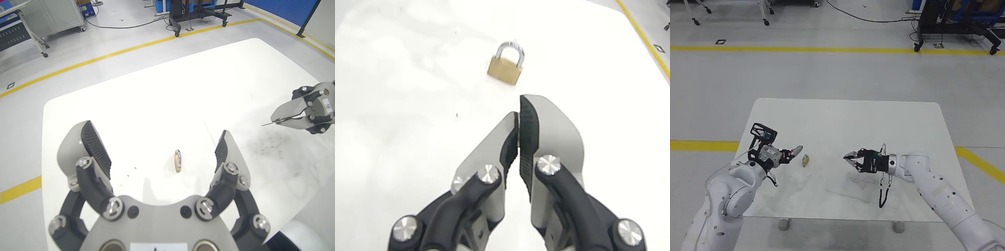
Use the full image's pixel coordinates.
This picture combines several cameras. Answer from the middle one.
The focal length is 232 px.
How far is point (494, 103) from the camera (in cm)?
30.7
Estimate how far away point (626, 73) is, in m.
0.456
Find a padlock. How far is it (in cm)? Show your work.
Location: (506, 66)
Opposite edges: (493, 55), (521, 67)
Apparent size = sqrt((521 - 493)**2 + (67 - 55)**2) = 30 px
Actual size ~ 4.1 cm
Depth = focal length * actual size / apparent size = 232 * 4.1 / 30 = 31.7 cm
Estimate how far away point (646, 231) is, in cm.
26.5
